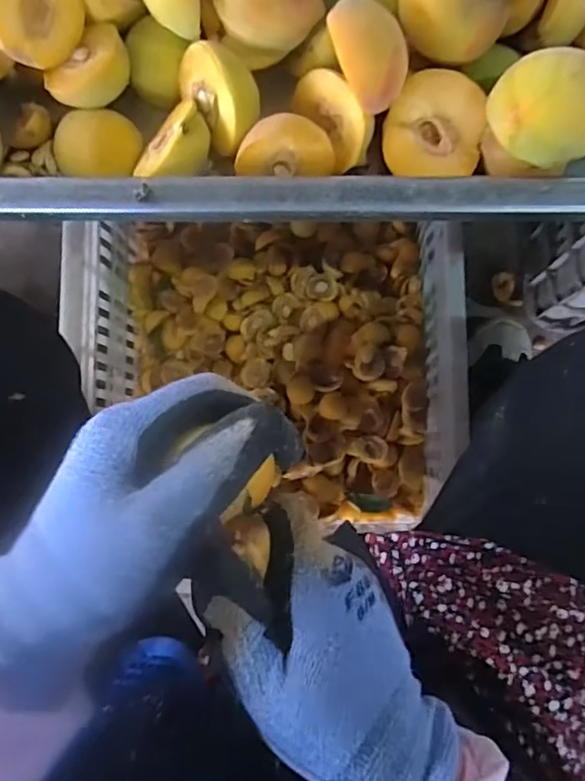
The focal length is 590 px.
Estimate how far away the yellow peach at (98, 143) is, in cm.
36.8
